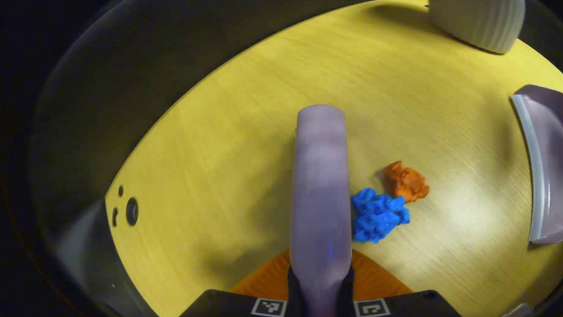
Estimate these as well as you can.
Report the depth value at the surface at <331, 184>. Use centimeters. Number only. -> 10.8
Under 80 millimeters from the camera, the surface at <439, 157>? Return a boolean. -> false
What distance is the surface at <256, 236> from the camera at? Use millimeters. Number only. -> 157
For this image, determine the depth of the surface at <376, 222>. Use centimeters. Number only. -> 11.7
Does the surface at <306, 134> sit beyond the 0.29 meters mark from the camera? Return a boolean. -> false
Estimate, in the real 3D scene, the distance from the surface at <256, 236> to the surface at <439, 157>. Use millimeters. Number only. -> 178
